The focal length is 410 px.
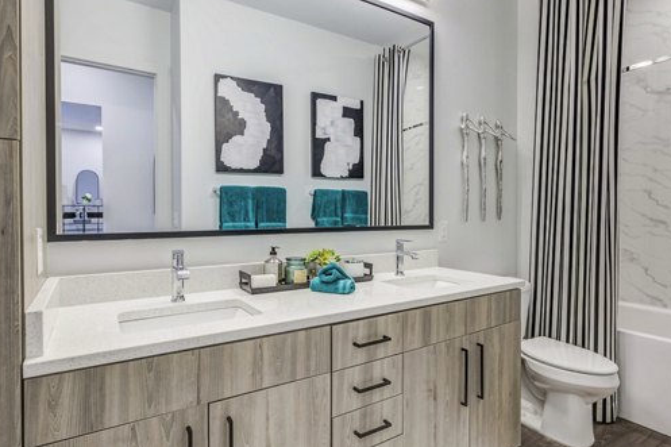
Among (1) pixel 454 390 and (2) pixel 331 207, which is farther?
(2) pixel 331 207

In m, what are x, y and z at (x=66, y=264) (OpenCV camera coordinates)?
(-0.86, 0.13, 1.31)

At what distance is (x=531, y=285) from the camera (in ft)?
8.55

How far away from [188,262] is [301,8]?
118 cm

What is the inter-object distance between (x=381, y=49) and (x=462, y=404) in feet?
5.37

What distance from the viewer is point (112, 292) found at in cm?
134

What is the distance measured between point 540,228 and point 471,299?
122cm

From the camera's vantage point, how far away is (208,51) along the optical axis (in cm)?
155

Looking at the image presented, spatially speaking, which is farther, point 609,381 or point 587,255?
point 587,255

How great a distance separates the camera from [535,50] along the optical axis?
8.64 ft

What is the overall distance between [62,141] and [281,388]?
1028 millimetres

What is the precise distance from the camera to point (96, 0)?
4.40 ft

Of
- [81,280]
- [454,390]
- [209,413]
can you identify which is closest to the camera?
[209,413]

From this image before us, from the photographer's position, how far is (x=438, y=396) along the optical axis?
59.3 inches

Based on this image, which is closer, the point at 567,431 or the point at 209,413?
the point at 209,413

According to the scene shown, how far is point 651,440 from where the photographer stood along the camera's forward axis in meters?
2.09

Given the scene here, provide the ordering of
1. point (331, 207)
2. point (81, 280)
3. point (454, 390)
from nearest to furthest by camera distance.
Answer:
point (81, 280) → point (454, 390) → point (331, 207)

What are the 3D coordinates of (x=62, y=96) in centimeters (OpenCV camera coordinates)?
(-87, -41, 130)

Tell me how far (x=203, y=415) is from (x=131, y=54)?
1.19m

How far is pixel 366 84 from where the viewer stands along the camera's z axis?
200 centimetres

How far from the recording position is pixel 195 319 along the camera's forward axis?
136 cm

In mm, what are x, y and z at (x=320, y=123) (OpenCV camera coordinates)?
(-68, -449, 1849)

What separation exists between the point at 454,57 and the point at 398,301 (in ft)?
5.31
